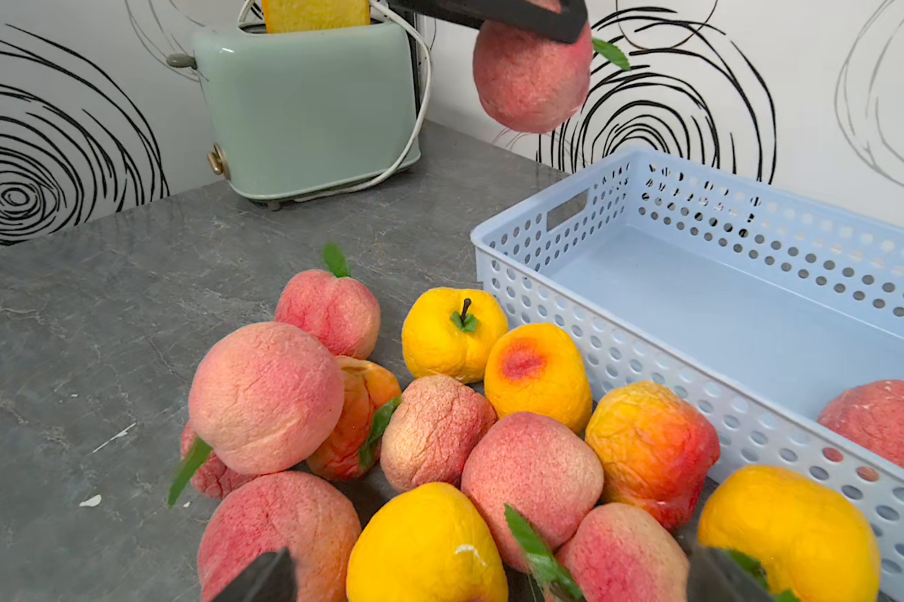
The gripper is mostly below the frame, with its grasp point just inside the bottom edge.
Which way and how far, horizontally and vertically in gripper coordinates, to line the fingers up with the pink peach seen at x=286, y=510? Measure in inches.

Move the gripper 3.5 inches left and 3.0 inches down.

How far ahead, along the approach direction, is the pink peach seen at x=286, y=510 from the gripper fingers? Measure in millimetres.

That'd be 80 millimetres.

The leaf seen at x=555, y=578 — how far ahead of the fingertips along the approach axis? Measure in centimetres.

About 6.7 centimetres along the axis.

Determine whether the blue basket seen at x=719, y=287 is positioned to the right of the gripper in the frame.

Yes

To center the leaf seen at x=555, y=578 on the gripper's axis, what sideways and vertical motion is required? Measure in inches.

To line the gripper up with the leaf seen at x=555, y=578 in its own frame, it should move 1.0 inches right and 3.9 inches down.

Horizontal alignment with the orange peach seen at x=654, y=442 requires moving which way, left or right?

Should be right.

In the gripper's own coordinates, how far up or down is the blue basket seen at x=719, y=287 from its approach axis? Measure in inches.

It's 4.0 inches down in the gripper's frame.

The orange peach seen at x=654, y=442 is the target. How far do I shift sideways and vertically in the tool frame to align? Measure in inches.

Move 3.2 inches right and 3.1 inches down.

